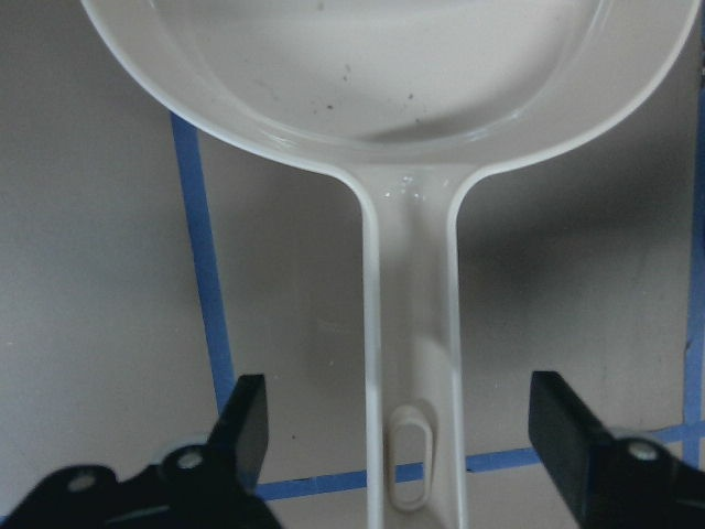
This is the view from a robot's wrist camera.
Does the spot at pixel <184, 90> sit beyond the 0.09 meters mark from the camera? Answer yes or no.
Yes
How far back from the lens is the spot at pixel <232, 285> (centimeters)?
About 23.4 centimeters.
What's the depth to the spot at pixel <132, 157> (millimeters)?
219 millimeters or so.
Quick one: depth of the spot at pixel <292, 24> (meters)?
About 0.212 meters from the camera.
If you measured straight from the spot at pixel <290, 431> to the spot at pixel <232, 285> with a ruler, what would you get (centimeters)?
Approximately 7.7 centimeters.
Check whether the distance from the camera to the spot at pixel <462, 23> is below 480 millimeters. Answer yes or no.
Yes
